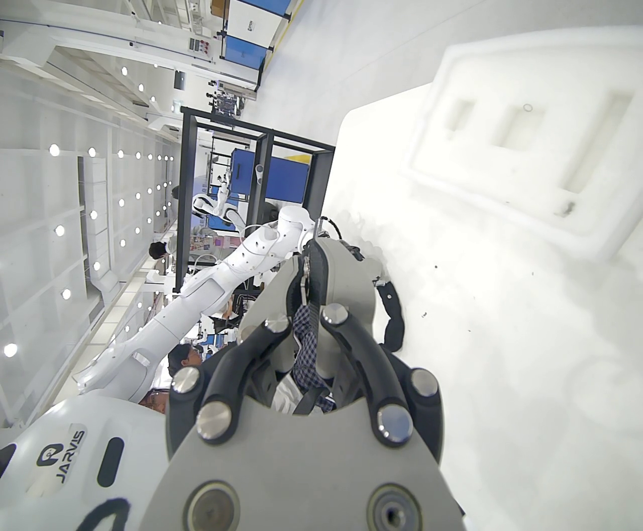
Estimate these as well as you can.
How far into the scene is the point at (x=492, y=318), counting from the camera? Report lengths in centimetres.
Looks like 30.6 cm.
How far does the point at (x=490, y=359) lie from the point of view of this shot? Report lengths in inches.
12.0 in.
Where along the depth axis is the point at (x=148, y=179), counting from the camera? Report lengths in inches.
About 236.8 in from the camera.
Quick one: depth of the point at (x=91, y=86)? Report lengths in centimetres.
388.1 cm from the camera.
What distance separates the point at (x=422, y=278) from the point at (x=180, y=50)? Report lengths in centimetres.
Roughly 526.4 cm.
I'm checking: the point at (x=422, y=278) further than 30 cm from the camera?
yes
